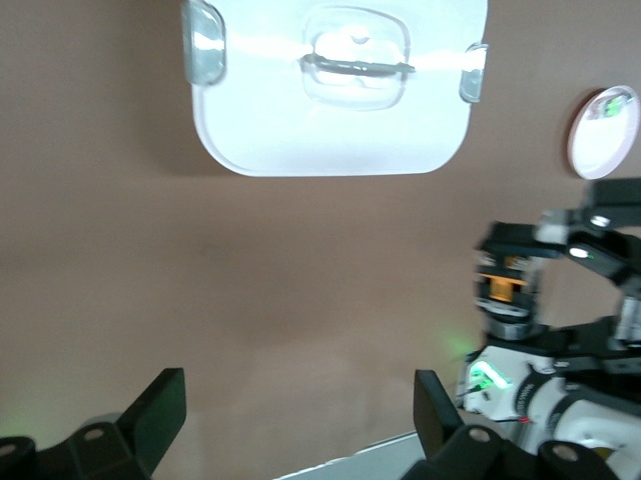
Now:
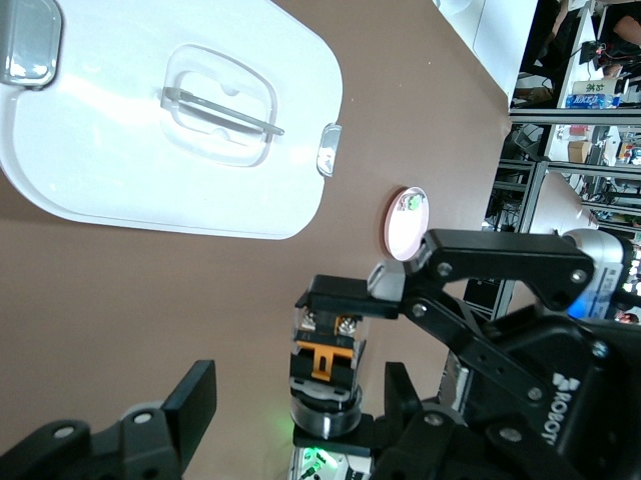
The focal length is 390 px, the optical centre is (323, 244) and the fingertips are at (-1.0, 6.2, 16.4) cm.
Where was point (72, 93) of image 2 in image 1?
[238, 79]
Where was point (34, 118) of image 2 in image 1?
[217, 105]
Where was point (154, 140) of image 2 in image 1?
[301, 102]
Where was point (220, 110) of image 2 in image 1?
[351, 64]
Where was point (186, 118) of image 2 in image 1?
[325, 76]
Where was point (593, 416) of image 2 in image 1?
out of view
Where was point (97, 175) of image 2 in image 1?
[263, 139]
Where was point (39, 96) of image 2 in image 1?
[218, 88]
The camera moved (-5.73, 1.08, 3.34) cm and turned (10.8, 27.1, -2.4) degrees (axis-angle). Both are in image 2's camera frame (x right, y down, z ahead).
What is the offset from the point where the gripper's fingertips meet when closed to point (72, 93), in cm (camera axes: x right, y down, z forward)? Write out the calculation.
Match in image 1: (238, 79)
Lens distortion: small
Without the rotation = (238, 79) rotated by (-10.8, -27.1, 2.4) degrees = (26, 124)
Shift in x = 26 - 72 = -46 px
Pixels from centre = 26 - 323 = -297 px
Depth = (focal length · move right - pixels from centre · move ahead) / shift = (390 · (-5.73) - (-297) · 3.34) / (-46) = (-2234.7 - (-991.98)) / (-46) = -1242.72 / (-46) = 27.0 cm
Right of the camera ≈ -17.6 cm
Down from the camera ≈ -10.6 cm
From the fingertips = (right, down, depth) - fingertips = (-17.6, -10.6, 27.0) - (-1.0, 6.2, 16.4) = (-16.6, -16.8, 10.6) cm
If I closed now, would that point be between the fingertips? no
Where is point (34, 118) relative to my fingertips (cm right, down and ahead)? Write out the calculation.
Match in image 1: (217, 105)
Lens distortion: small
Without the rotation = (217, 105) rotated by (-10.8, -27.1, 2.4) degrees = (-10, 148)
Shift in x = -10 - 34 = -44 px
Pixels from centre = -10 - 323 = -333 px
Depth = (focal length · move right - pixels from centre · move ahead) / shift = (390 · (-5.73) - (-333) · 3.34) / (-44) = (-2234.7 - (-1112.22)) / (-44) = -1122.48 / (-44) = 25.5 cm
Right of the camera ≈ -19.2 cm
Down from the camera ≈ -8.4 cm
From the fingertips = (right, down, depth) - fingertips = (-19.2, -8.4, 25.5) - (-1.0, 6.2, 16.4) = (-18.2, -14.6, 9.1) cm
If I closed now, would that point be between the fingertips? no
